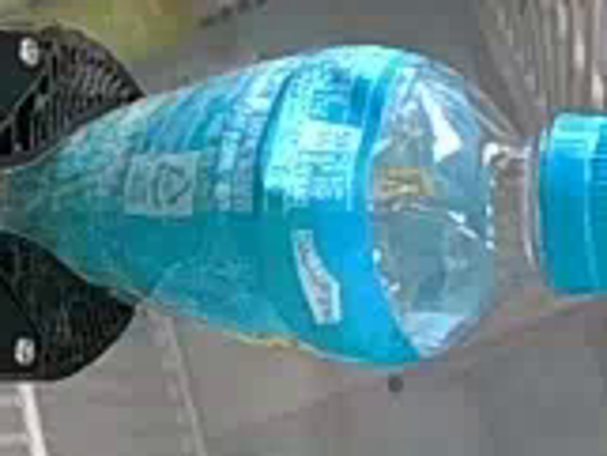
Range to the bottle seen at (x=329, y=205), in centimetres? Roughly 12.6 cm.
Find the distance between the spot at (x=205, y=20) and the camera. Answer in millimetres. Roughly 298 mm.
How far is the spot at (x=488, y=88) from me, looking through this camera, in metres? Roughly 0.543 m.
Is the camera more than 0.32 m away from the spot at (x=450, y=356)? Yep.
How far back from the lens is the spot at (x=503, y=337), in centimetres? Roughly 51.3 cm.
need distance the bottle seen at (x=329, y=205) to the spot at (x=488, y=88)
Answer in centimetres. Roughly 44.3 cm.
